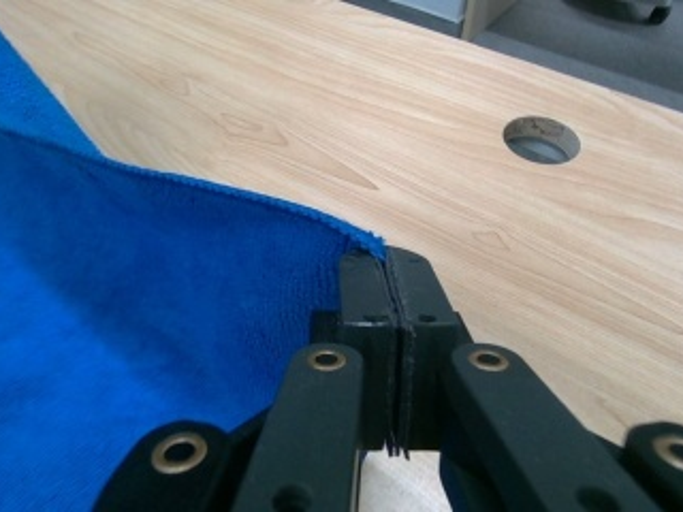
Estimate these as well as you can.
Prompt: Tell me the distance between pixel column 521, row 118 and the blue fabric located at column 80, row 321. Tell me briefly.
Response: Approximately 30.2 centimetres.

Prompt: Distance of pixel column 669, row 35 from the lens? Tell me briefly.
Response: Looks like 147.1 centimetres.

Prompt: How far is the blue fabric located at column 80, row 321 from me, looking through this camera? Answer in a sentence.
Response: The depth is 23.0 centimetres.

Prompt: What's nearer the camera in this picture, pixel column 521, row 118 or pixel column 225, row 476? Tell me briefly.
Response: Looks like pixel column 225, row 476.

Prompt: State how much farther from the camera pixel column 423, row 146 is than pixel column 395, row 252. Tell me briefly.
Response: 19.6 centimetres behind.

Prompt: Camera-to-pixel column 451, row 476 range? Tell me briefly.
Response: Close to 7.3 centimetres.

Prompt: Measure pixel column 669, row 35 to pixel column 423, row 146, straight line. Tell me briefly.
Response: Best guess: 165.2 centimetres.

